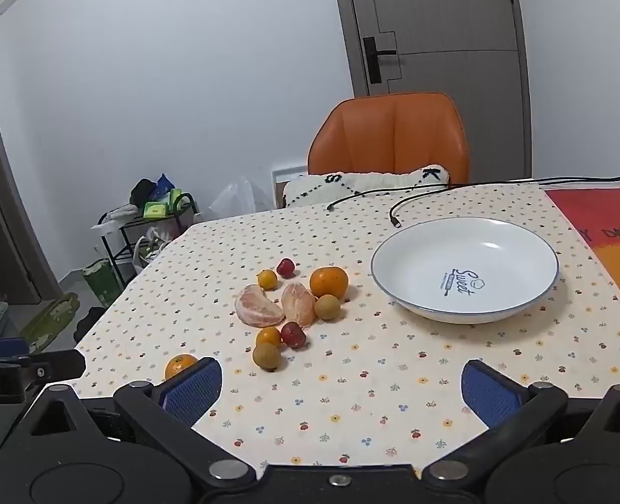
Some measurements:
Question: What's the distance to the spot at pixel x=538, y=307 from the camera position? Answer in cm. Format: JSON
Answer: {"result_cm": 33}

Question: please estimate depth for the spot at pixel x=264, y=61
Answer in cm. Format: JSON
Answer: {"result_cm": 172}

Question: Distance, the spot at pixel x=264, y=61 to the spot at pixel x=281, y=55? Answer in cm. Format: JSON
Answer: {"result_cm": 9}

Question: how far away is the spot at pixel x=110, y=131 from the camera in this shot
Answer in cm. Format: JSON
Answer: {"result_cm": 201}

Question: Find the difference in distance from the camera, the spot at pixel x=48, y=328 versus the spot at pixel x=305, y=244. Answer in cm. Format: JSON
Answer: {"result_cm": 149}

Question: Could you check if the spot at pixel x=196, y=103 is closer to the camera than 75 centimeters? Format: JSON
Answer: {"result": false}

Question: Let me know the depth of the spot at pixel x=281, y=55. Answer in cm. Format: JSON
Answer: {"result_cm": 170}

